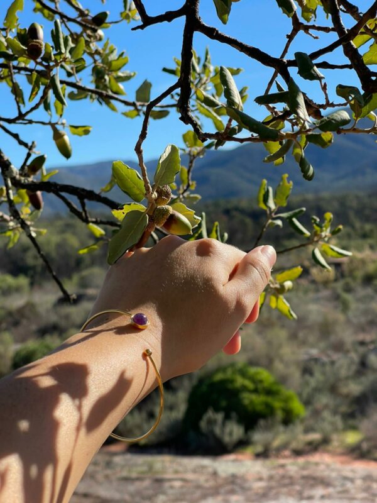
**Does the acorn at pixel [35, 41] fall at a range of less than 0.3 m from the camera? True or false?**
False

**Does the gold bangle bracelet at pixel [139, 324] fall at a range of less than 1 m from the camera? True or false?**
True

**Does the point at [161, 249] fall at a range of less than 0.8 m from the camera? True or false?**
True

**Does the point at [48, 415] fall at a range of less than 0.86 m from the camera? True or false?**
True

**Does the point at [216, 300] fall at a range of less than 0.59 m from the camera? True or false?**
True

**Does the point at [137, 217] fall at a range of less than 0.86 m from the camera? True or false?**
True

